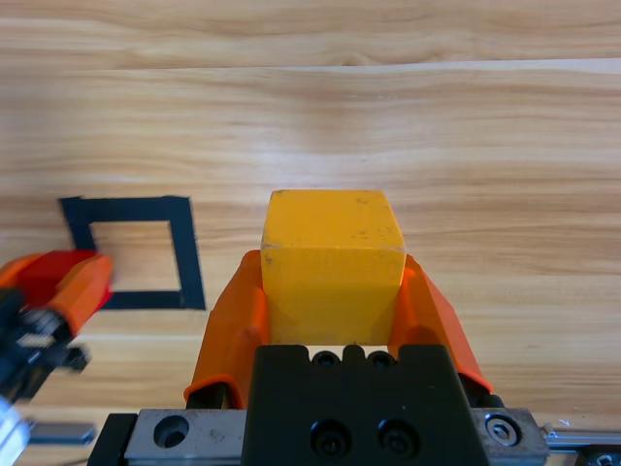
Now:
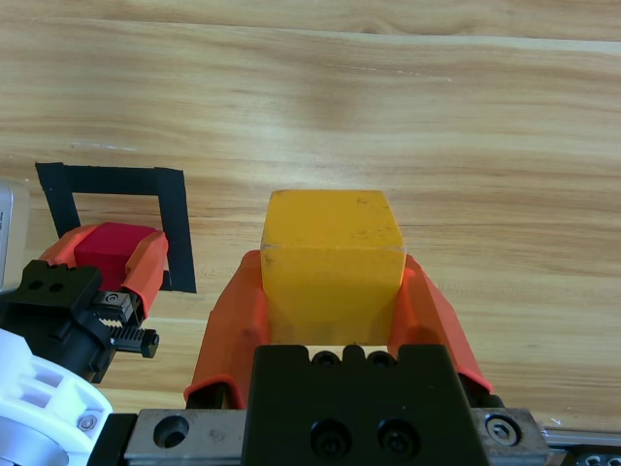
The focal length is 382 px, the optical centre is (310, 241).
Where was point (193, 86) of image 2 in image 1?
[196, 122]
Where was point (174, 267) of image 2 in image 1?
[184, 287]
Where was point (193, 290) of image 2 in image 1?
[203, 308]
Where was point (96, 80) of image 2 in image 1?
[110, 121]
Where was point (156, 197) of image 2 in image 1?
[167, 223]
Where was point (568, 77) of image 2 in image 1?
[533, 92]
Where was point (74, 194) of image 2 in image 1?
[91, 224]
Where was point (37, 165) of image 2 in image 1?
[60, 200]
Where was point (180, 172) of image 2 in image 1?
[187, 198]
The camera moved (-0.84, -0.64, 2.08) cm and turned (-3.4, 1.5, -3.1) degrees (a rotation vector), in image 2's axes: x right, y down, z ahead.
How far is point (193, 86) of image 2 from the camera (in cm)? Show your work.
Match in image 1: (196, 122)
Lens distortion: small
Without the rotation = (196, 122) rotated by (3.4, -1.5, 3.1) degrees = (190, 89)
Parallax in x = 190 − 193 = -3 px, too small to triangulate
Estimated depth ≈ 23.2 cm
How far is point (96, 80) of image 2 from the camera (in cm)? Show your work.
Match in image 1: (110, 121)
Lens distortion: small
Without the rotation = (110, 121) rotated by (3.4, -1.5, 3.1) degrees = (100, 82)
Parallax in x = 100 − 96 = 4 px, too small to triangulate
Estimated depth ≈ 23.2 cm
